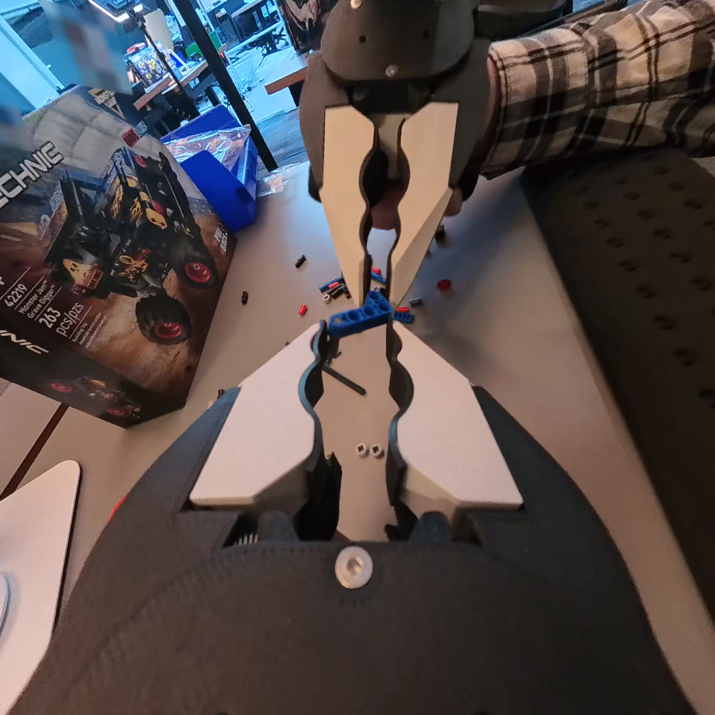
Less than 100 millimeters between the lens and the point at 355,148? No
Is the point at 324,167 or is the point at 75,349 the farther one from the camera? Looks like the point at 75,349.
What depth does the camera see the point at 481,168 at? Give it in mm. Close to 241 millimeters.
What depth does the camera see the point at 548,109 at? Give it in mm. Its depth is about 210 millimeters.
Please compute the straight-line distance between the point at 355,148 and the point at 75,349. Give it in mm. roughly 220 millimeters
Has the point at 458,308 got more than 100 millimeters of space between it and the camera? Yes
